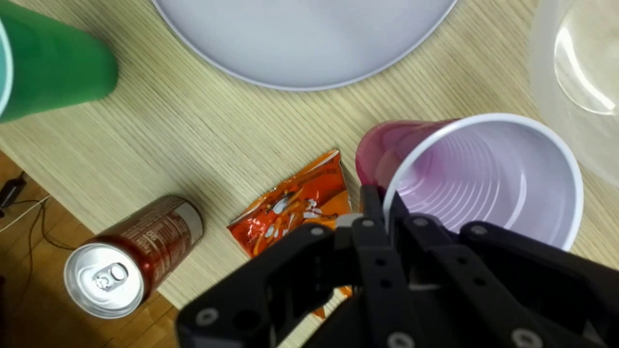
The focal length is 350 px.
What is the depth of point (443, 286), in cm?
9.4
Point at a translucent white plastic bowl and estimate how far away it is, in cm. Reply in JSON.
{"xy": [574, 30], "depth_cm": 26.7}
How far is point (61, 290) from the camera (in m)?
1.230
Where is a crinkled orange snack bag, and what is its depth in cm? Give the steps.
Pixel: (308, 199)
Opposite edges: (243, 248), (344, 181)
Apparent span = √((344 - 243)² + (248 - 181)²) = 121 px
Actual span ≈ 10.2 cm
Depth = focal length × actual span / apparent span = 350 × 10.2 / 121 = 29.5 cm
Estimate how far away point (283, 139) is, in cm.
30.6
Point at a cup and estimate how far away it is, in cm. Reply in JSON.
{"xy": [482, 167], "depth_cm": 20.1}
